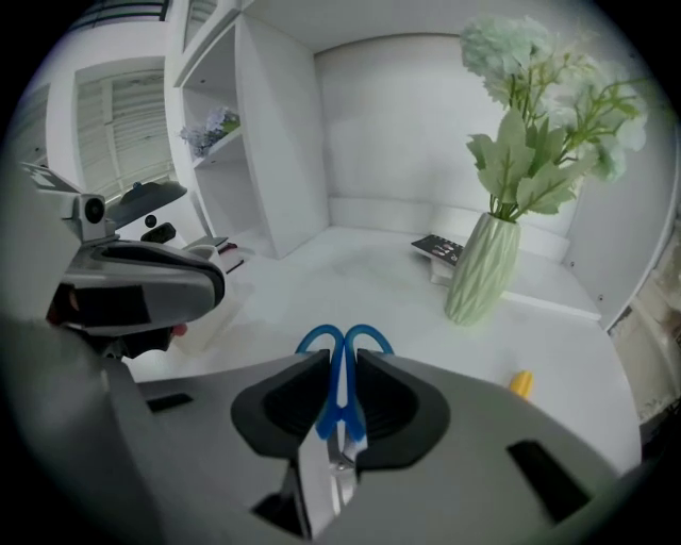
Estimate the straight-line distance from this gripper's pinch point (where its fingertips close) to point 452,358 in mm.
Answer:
133

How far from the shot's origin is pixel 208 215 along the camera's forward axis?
0.369 m

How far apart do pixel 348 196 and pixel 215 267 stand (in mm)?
420

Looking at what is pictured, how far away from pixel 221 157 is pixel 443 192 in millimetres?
550

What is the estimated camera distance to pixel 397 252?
0.318 meters

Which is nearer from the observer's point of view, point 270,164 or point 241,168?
point 270,164

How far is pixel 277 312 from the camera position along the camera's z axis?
0.702 ft

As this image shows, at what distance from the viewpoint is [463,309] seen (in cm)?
15.1

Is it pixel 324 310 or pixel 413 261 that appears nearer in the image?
pixel 324 310

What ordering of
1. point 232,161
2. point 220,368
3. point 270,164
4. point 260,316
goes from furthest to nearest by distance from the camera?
point 232,161 > point 270,164 > point 260,316 > point 220,368

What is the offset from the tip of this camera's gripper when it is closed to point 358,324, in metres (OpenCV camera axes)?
(0.025, 0.010, 0.083)

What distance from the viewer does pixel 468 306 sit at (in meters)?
0.144

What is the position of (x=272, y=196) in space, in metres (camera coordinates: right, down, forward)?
(-0.131, -0.143, 0.273)

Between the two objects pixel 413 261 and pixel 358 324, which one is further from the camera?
pixel 413 261

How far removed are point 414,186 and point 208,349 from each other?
50.5cm

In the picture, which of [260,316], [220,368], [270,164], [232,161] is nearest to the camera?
[220,368]

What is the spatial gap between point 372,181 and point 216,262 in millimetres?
388

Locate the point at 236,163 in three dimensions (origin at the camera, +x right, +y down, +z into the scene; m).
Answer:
(-0.334, -0.344, 0.396)

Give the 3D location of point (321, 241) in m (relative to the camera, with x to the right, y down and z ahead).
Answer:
(-0.052, -0.078, 0.392)

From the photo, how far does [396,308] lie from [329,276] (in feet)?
0.403

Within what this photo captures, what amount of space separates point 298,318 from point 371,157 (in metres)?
0.402

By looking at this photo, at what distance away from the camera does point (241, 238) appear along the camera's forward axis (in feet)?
1.455

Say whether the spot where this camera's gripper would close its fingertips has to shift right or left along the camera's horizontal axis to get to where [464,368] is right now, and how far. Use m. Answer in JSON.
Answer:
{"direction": "right", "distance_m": 0.132}

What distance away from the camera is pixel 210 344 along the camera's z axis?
0.557 ft

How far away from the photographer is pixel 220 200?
39.0 cm

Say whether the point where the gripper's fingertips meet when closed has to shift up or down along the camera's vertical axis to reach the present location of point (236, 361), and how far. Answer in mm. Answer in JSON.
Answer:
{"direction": "down", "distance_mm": 51}

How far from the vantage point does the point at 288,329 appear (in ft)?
0.623
